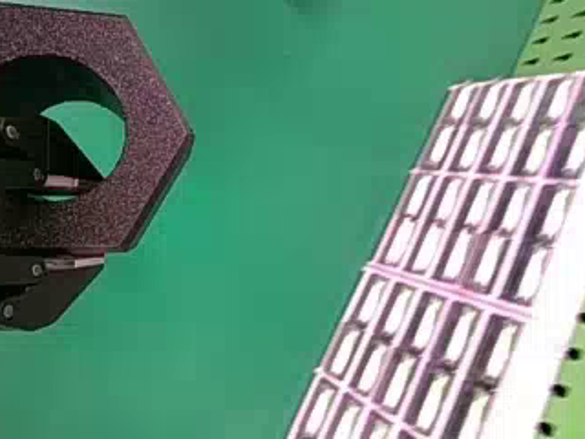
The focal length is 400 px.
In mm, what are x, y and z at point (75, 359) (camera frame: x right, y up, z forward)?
(-210, -136, 364)

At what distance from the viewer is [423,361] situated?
47.0 centimetres

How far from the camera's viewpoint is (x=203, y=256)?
0.430 meters

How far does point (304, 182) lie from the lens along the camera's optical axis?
1.617ft

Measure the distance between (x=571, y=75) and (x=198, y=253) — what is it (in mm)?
525

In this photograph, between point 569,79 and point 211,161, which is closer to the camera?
point 211,161

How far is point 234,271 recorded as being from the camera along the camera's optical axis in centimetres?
45.7

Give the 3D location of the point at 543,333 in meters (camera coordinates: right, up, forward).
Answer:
(0.282, -0.129, 0.462)

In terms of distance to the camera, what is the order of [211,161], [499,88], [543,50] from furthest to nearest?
[543,50] > [499,88] > [211,161]

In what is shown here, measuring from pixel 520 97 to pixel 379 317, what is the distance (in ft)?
1.175

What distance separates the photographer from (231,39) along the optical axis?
398mm

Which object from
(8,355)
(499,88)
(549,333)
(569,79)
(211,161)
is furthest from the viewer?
(499,88)

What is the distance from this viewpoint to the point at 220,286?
449 mm

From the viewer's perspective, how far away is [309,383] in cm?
55.6

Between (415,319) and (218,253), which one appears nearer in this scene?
(218,253)

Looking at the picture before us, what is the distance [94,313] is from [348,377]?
1.073ft

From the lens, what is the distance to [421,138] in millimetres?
628

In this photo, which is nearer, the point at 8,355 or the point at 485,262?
the point at 8,355

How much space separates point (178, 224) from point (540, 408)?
19.32 inches

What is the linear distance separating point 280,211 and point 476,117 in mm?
331

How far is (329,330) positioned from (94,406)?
0.315 metres

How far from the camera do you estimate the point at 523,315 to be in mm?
433

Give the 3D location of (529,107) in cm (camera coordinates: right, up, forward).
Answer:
(31.4, 15.0, 54.8)
